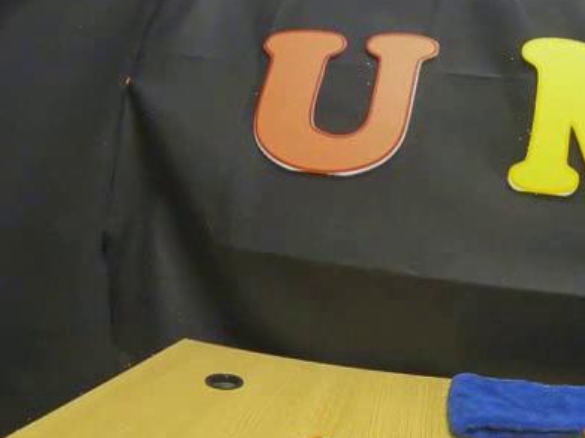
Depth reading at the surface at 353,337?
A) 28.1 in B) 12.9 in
A)

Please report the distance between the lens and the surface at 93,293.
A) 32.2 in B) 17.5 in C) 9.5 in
A)

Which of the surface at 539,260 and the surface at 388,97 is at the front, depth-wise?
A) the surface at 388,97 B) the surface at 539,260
B)

